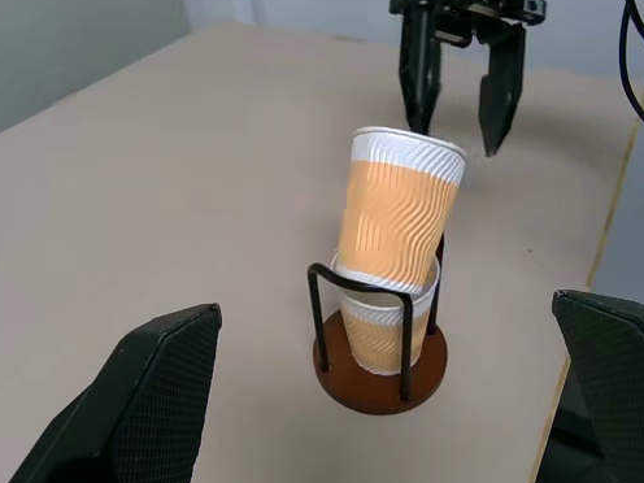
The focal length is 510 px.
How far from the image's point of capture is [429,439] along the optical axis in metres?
0.333

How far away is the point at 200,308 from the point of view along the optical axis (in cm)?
10.0

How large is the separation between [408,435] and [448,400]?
0.040 meters

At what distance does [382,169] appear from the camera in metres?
0.293

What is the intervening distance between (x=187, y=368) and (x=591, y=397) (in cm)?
7.2

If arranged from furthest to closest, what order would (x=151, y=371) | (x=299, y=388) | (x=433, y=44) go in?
(x=299, y=388) > (x=433, y=44) > (x=151, y=371)

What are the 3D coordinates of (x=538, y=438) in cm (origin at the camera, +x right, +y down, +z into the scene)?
(14.2, 13.0, 33.0)

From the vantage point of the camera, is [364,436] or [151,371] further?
[364,436]

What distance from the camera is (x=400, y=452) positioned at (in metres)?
0.328

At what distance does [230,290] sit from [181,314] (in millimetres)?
352

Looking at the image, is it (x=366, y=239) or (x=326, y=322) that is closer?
(x=366, y=239)

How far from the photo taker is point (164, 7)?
40.13 inches

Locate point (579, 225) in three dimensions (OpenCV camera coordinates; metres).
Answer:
(0.240, -0.015, 0.473)

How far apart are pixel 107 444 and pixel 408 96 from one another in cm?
26.5

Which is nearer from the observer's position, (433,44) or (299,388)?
(433,44)

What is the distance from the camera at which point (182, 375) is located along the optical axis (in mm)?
83

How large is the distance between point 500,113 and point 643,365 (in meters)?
0.296

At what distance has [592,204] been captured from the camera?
49.2cm

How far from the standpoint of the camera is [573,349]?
9.8cm

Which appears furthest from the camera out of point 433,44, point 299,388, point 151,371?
point 299,388

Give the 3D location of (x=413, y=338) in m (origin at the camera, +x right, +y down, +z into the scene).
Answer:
(0.059, 0.063, 0.332)

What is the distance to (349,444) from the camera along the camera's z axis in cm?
33.4

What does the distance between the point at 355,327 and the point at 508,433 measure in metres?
0.123
